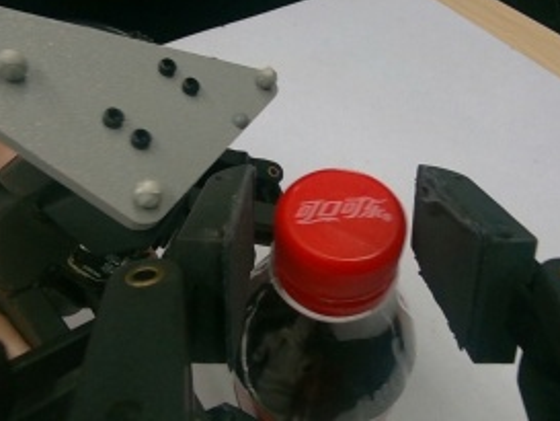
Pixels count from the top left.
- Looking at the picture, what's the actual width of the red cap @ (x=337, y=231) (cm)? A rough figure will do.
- 3 cm.
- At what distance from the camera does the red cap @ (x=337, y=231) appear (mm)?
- 92 mm.
